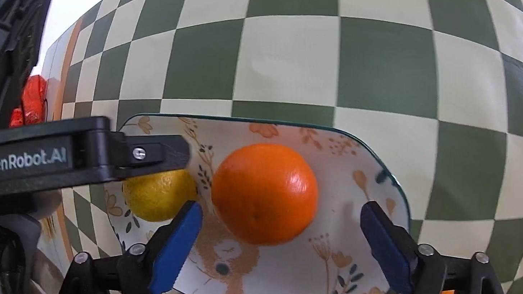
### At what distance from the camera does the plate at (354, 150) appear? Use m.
0.122 m

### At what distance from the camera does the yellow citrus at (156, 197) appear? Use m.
0.122 m

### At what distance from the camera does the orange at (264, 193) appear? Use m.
0.108 m

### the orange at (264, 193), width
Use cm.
6.0 cm

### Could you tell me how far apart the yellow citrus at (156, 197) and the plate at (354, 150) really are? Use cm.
12.4 cm

